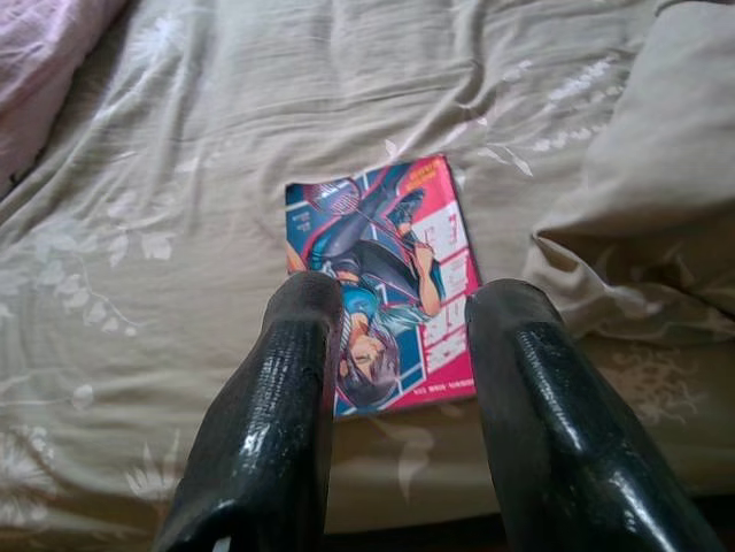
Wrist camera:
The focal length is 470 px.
camera to the comic book located at (x=385, y=286) distance pls
(in meters)
0.366 m
Please tell me the depth of pixel (x=98, y=280) as seen from the camera. (in meters)
0.440 m
For this photo, is pixel (x=5, y=282) or pixel (x=223, y=321) closer to the camera?
Pixel (x=223, y=321)
Is pixel (x=247, y=101) more than 1.1 m from where the picture was taken?
No
What's the camera's distance to pixel (x=1, y=416), in meters?
0.393 m
